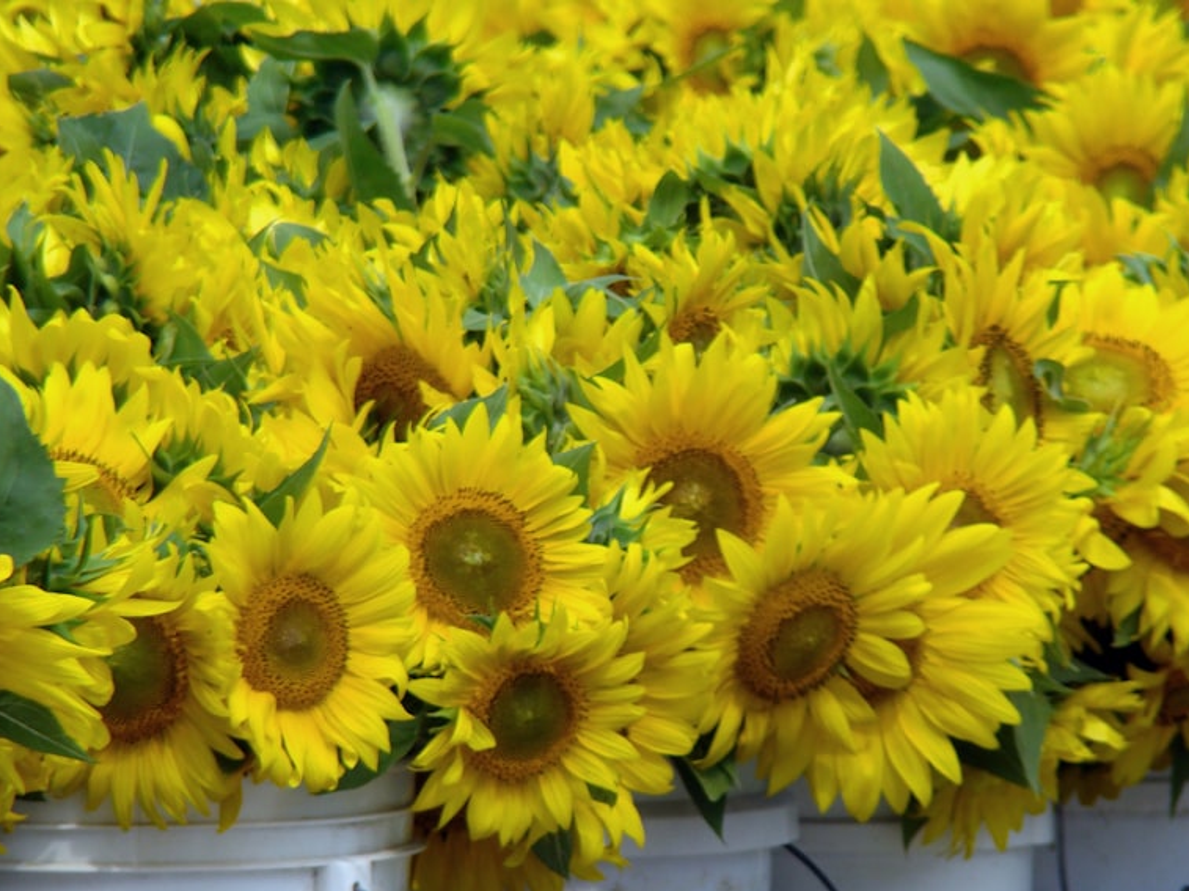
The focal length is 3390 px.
Input: longest dimension the sunflower located at column 311, row 637
Reply in plain English.
Output: Roughly 0.17 metres.
Input: Of the two, the sunflower located at column 311, row 637 and the green leaf located at column 131, row 150, which one is farther back? Reply in plain English.
Output: Looks like the green leaf.
